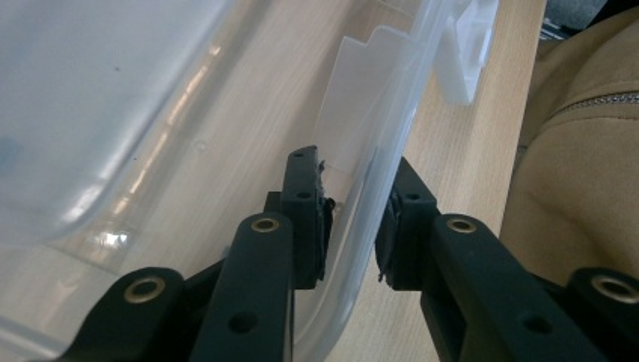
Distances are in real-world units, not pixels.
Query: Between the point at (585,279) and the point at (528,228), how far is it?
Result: 13.1 centimeters
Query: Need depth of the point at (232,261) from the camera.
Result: 6.5 centimeters
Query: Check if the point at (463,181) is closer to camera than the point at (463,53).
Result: nope
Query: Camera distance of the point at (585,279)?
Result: 6.2 centimeters
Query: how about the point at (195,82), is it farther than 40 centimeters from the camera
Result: nope
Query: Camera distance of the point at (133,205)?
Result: 15.8 centimeters
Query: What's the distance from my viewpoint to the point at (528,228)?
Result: 17.6 centimeters
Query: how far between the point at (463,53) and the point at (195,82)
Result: 13.7 centimeters
